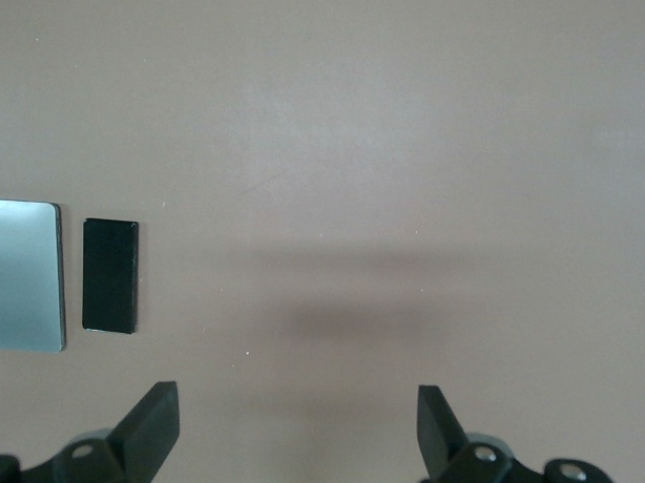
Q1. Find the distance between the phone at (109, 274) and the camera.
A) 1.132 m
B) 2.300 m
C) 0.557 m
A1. C)

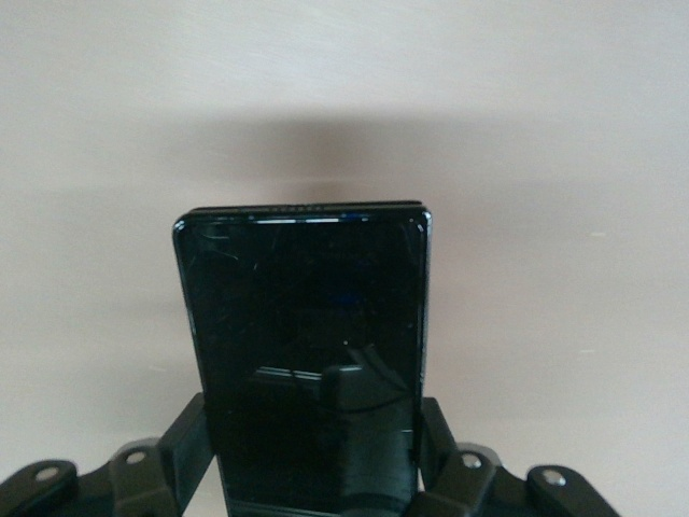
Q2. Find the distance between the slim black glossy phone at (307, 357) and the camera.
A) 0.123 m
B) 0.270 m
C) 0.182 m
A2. A)

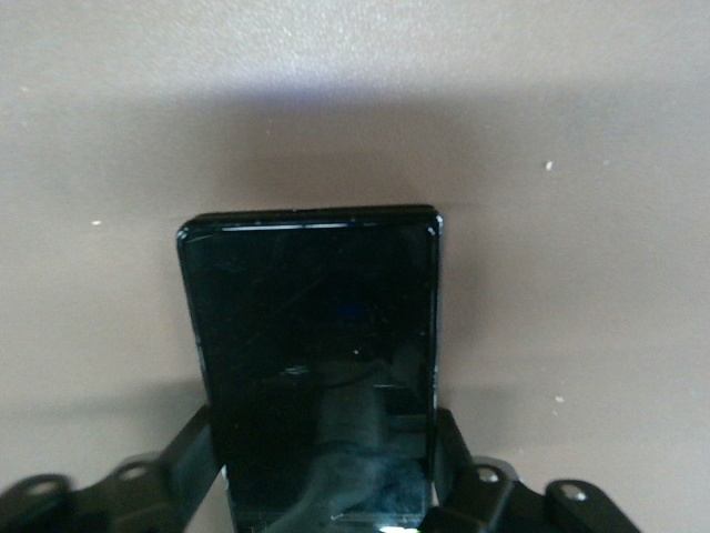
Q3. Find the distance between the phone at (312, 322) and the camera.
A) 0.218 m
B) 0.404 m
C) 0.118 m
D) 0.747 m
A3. C)

